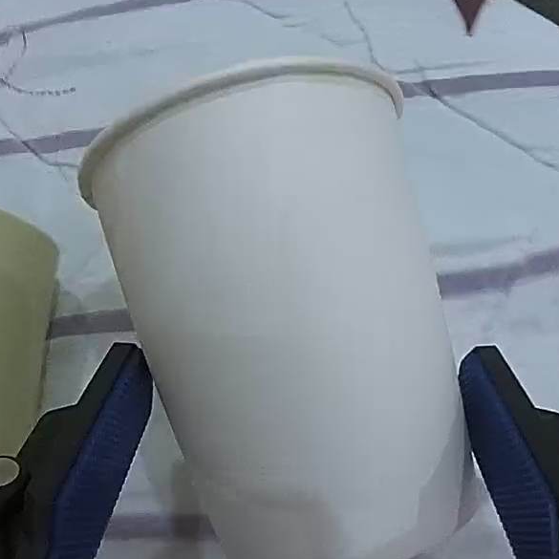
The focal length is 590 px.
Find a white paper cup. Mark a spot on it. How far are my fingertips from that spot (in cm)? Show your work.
Where the fingertips would meet: pixel (306, 370), depth ≈ 12.9 cm
White paper cup: pixel (256, 205), depth ≈ 9.1 cm
Forward = object depth − fingertip depth = 9.1 − 12.9 = -3.8 cm
Right of the fingertips ≈ -0.8 cm
Down from the fingertips ≈ -3.7 cm
Straight-line distance = √(forward² + right² + down²) = √((-3.8)² + (-0.8)² + (-3.7)²) = 5.4 cm
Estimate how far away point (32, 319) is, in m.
0.132
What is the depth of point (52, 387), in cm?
15.9
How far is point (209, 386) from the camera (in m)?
0.091
